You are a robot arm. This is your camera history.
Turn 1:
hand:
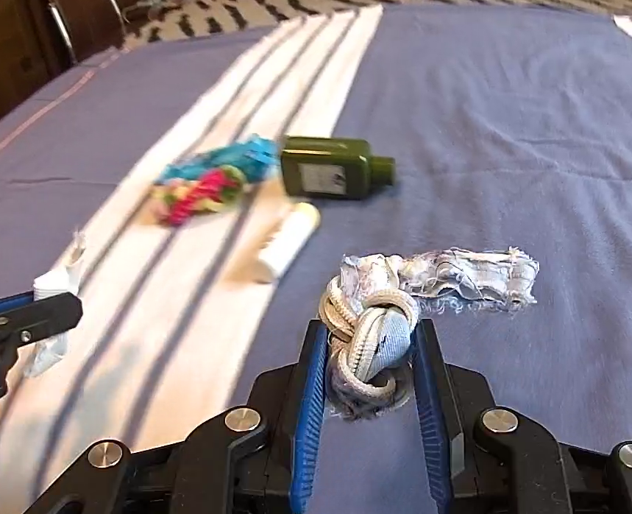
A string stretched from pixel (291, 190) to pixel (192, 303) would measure 0.114 m.
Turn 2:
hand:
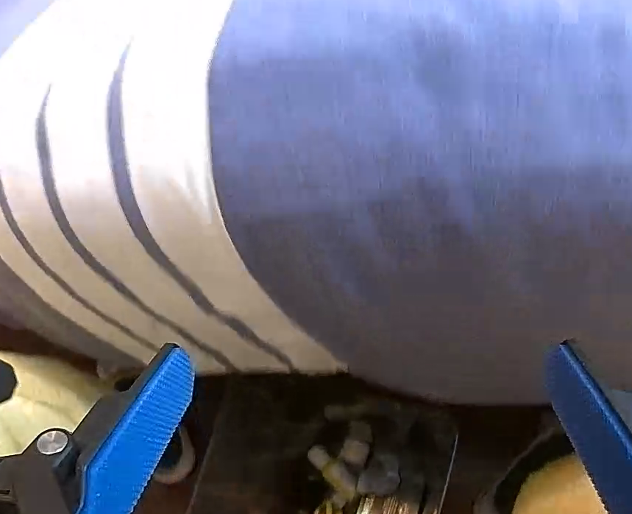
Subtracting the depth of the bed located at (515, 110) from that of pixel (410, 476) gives 0.350 m.
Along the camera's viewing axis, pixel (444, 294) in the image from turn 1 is 0.134 m out.
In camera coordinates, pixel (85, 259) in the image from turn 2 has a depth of 0.224 m.
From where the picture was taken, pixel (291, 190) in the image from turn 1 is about 0.332 m away.
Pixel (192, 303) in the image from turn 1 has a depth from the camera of 0.270 m.
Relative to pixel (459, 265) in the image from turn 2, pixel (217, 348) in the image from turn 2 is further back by 0.161 m.
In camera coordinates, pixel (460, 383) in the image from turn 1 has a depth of 0.089 m.
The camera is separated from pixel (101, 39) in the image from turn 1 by 1.535 m.
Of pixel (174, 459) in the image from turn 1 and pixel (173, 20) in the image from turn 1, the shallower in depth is pixel (174, 459) in the image from turn 1.
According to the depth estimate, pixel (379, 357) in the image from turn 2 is 0.250 m from the camera.
